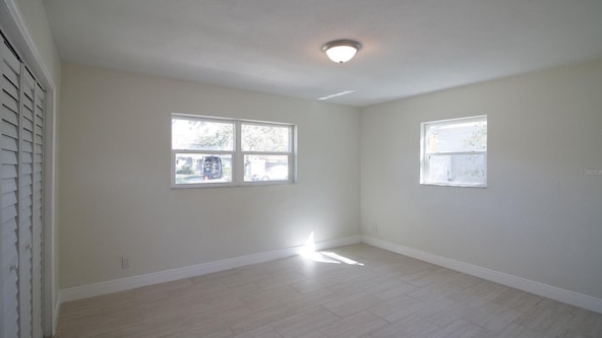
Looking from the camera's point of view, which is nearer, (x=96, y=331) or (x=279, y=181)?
(x=96, y=331)

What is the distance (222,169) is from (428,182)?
123 inches

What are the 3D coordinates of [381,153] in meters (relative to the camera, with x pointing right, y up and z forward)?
(1.39, 0.26, 5.23)

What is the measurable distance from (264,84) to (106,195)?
2.33 m

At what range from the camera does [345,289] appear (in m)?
3.49

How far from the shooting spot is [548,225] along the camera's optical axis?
3.40 m

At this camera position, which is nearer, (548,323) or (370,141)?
(548,323)

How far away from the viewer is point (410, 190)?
15.7ft

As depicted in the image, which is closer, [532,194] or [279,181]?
[532,194]

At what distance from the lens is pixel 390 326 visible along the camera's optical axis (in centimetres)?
272

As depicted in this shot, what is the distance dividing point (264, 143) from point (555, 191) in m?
3.62

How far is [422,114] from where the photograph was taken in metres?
4.60

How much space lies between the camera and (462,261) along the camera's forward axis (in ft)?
13.6

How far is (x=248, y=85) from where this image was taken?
4036mm

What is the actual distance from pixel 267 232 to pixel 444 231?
2.56 m

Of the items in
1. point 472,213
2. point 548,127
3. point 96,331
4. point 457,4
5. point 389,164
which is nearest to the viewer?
point 457,4

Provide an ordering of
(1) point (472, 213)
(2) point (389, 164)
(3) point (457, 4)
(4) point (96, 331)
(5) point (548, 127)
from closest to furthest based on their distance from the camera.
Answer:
(3) point (457, 4) < (4) point (96, 331) < (5) point (548, 127) < (1) point (472, 213) < (2) point (389, 164)

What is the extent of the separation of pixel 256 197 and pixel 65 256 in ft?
7.58

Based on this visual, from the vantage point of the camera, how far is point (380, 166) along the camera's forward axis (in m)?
5.25

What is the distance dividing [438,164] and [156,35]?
4.02 meters

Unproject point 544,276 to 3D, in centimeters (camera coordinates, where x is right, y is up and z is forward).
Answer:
(271, -120, 341)

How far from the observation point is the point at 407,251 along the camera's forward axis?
4.81 meters

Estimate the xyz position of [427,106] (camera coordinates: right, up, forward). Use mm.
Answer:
(1884, 939, 4539)
